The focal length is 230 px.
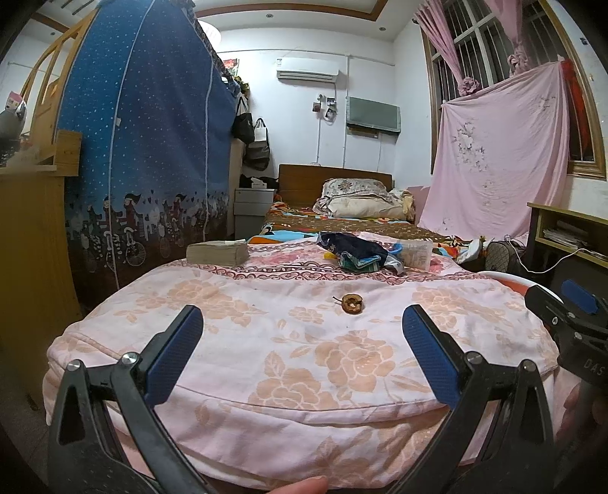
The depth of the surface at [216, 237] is 162 cm.
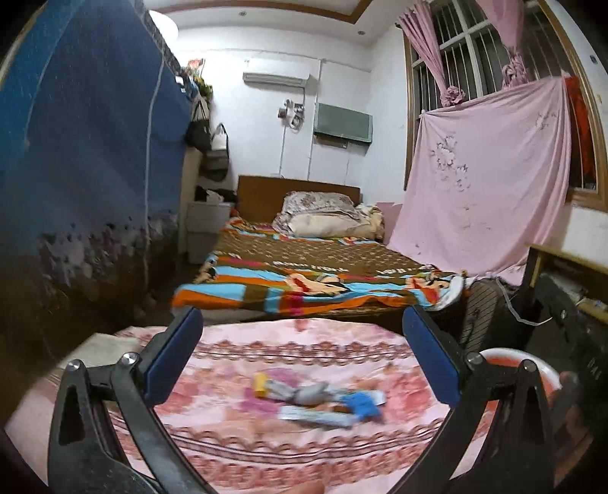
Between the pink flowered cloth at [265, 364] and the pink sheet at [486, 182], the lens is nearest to the pink flowered cloth.
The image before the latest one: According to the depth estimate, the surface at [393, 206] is 230 cm from the camera.
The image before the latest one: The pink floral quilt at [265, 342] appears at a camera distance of 17 cm.
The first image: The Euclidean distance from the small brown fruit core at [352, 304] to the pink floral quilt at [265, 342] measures 12 cm.
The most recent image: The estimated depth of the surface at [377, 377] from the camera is 26 cm.
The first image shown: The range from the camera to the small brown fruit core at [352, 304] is 25 cm.
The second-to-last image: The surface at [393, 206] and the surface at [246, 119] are 171 cm apart.
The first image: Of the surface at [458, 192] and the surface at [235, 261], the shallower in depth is the surface at [235, 261].
